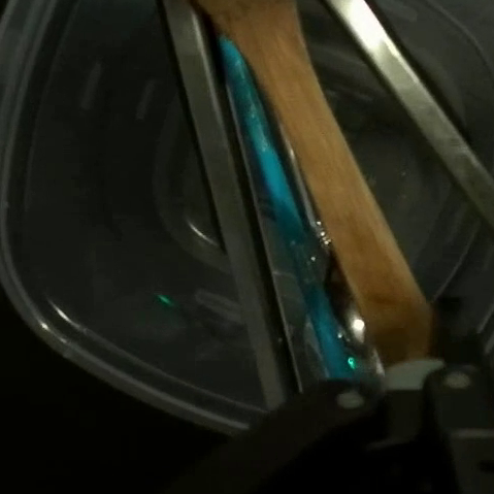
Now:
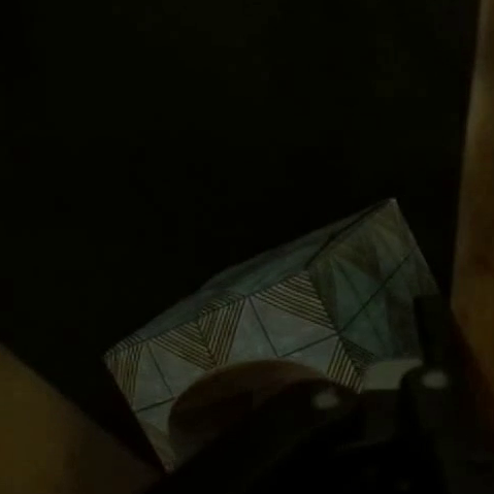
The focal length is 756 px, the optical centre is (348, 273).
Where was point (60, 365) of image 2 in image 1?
out of view
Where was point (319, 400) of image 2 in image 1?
on the gripper
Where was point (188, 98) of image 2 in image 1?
out of view
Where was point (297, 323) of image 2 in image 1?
out of view
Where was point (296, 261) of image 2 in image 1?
out of view
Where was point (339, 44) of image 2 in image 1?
out of view
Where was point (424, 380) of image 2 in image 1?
on the gripper
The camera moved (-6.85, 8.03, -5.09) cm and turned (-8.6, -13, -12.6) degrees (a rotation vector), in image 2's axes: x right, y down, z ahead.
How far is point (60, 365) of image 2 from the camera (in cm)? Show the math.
Match in image 1: out of view, so can't triangulate
Depth ≈ 52.6 cm
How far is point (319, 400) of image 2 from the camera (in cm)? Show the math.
Match in image 1: it moves with the camera, so can't triangulate
Depth ≈ 11.9 cm
